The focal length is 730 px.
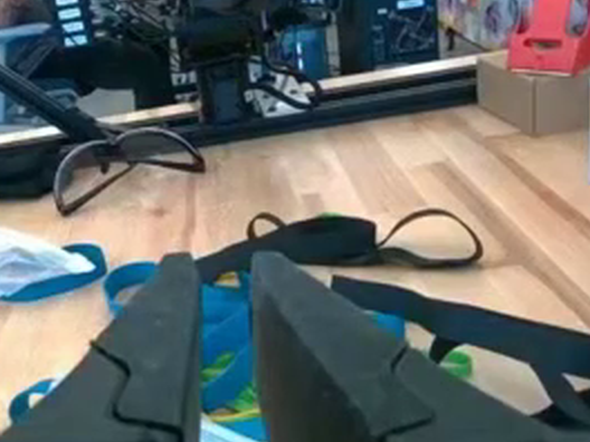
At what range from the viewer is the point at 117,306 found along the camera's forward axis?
467mm

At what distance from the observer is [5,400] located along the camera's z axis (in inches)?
15.31

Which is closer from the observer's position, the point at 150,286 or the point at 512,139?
the point at 150,286

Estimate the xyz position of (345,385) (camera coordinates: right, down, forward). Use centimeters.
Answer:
(0.4, 1.5, 7.1)

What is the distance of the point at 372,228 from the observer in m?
0.500

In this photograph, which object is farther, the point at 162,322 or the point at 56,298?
the point at 56,298

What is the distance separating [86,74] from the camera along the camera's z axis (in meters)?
2.330

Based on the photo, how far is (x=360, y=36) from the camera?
2313 millimetres

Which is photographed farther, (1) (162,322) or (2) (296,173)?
(2) (296,173)

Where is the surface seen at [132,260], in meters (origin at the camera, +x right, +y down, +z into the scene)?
(-0.121, 0.029, 0.530)

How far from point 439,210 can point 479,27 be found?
2.983m

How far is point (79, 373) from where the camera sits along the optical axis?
66 millimetres

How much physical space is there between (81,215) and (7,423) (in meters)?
0.269

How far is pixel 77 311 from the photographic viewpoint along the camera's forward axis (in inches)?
18.49

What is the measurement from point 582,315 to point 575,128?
0.289 m

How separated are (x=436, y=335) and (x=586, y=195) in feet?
0.766

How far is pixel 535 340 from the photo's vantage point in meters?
0.354

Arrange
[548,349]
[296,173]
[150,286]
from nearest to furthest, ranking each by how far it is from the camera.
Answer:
[150,286] < [548,349] < [296,173]

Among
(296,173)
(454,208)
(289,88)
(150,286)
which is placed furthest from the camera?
(289,88)

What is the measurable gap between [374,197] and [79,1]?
2.032 metres

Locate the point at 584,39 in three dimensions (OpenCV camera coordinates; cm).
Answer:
(23.4, -15.1, 64.1)

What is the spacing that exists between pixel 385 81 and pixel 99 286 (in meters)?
0.439

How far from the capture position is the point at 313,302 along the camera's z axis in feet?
0.295
